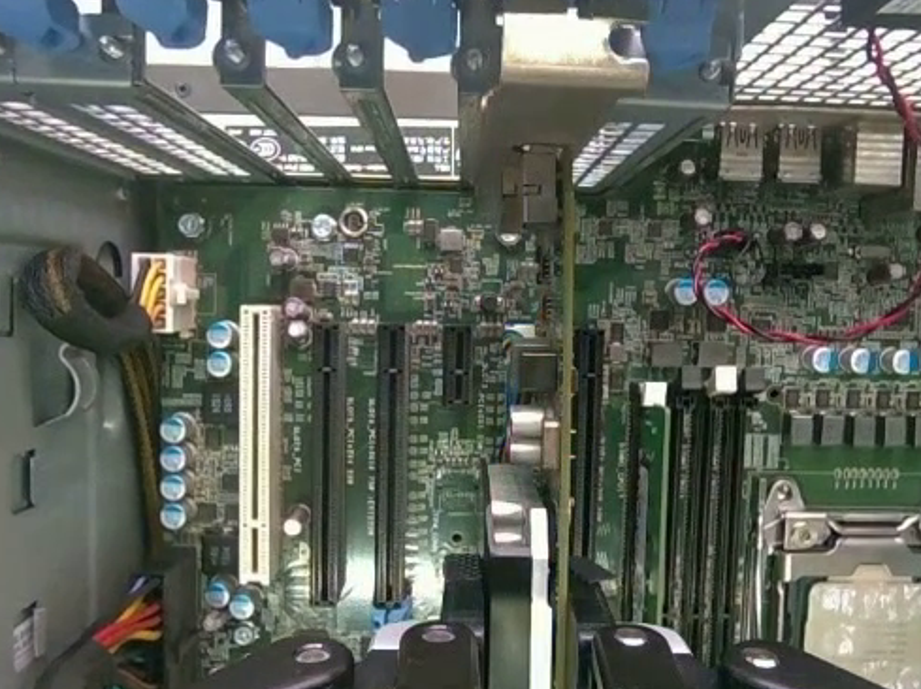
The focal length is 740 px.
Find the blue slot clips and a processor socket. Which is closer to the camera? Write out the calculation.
Blue slot clips: at (290, 0), depth ≈ 11.2 cm
Processor socket: at (865, 603), depth ≈ 23.9 cm
Comparison: 11.2 < 23.9
Closer to the camera: blue slot clips
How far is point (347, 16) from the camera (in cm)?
12.3
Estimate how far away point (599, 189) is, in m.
0.229
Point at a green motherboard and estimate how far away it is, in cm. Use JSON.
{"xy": [451, 262], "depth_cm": 23.7}
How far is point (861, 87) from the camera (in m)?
0.182
